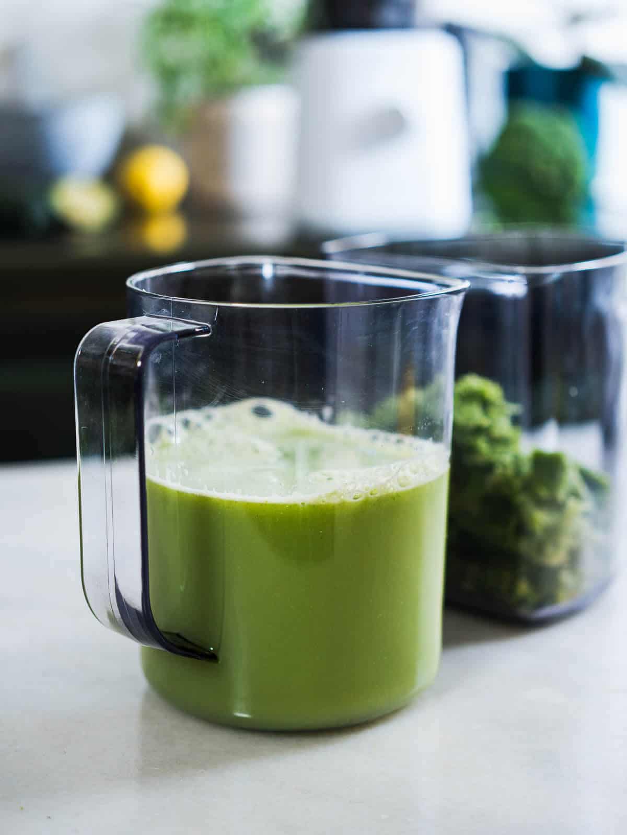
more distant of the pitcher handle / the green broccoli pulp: The green broccoli pulp.
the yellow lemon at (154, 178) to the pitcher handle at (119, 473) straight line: 988 mm.
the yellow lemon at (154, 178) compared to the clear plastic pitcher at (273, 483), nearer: The clear plastic pitcher.
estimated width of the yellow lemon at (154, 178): 59 mm.
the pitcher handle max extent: 93 mm.
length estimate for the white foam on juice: 97 mm.
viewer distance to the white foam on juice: 518 mm.
